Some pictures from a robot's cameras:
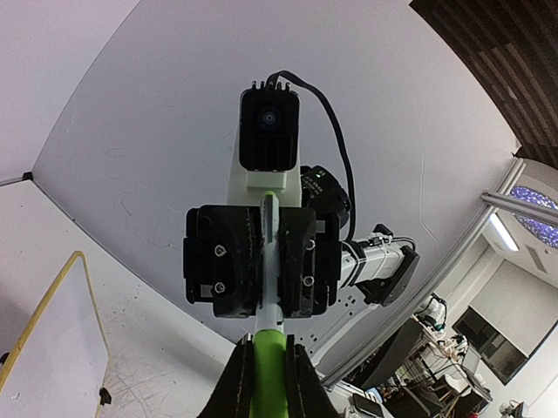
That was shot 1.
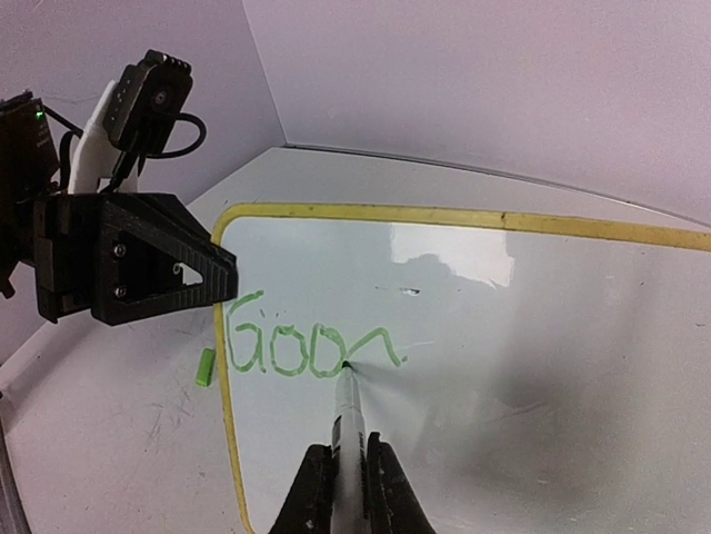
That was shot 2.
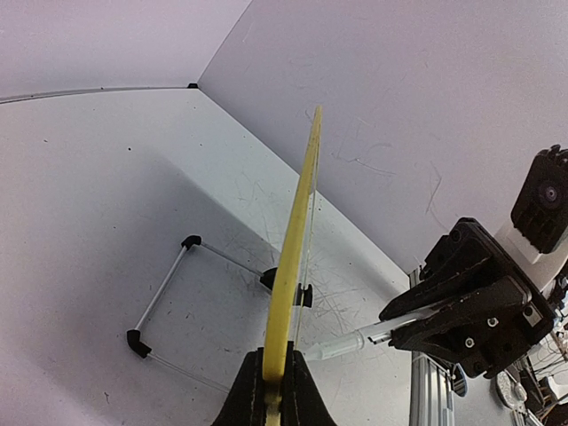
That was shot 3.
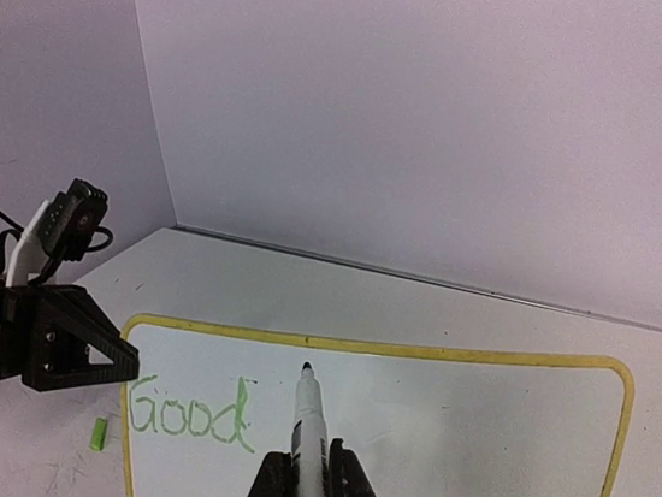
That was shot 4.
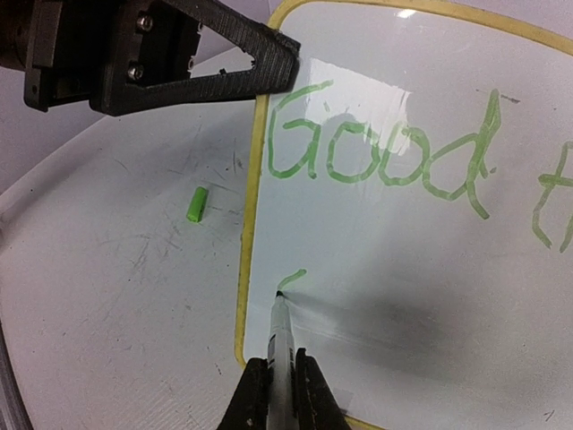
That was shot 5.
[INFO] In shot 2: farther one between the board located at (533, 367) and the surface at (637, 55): the surface at (637, 55)
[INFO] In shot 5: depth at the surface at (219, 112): 0.445 meters
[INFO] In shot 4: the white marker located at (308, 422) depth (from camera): 0.107 meters
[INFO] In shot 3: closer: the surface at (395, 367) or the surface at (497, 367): the surface at (497, 367)
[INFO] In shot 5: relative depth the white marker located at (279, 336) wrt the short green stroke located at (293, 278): -0.032 meters
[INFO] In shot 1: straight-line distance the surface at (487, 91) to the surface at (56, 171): 2.789 meters
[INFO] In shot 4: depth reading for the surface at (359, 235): 0.698 meters
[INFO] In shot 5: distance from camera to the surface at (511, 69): 0.075 meters
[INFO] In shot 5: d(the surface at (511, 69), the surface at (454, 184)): 0.047 meters
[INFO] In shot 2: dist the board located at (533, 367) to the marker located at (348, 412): 0.062 meters
